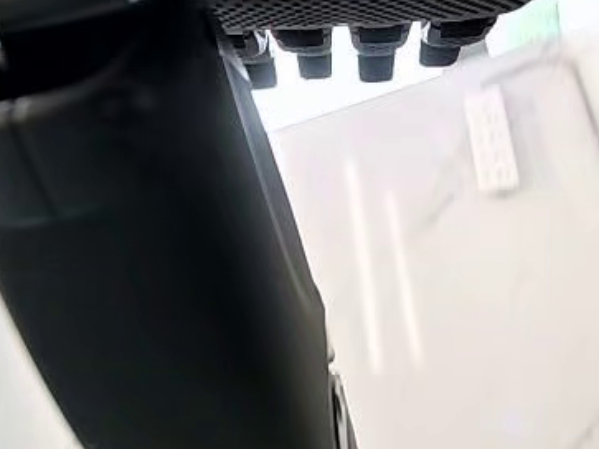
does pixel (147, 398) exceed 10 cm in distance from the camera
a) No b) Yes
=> a
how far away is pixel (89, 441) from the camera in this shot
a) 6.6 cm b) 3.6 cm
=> a
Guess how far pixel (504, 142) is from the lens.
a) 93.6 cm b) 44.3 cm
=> a
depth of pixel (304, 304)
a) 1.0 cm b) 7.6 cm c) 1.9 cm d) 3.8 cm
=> b
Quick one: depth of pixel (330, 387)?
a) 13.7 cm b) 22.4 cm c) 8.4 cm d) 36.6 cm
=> c
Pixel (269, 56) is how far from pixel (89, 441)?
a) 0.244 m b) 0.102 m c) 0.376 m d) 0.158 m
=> b
